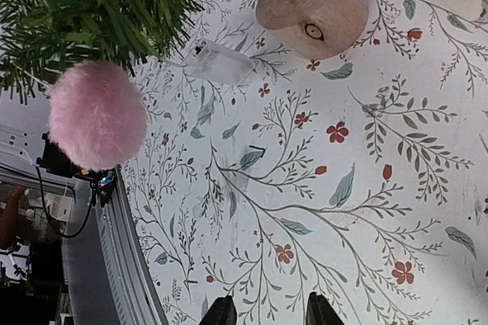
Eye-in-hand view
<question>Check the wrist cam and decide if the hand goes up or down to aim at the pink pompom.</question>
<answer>up</answer>
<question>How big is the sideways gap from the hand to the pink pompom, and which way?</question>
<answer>left 7.2 centimeters</answer>
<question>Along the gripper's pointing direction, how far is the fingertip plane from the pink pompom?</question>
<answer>about 4.1 centimeters</answer>
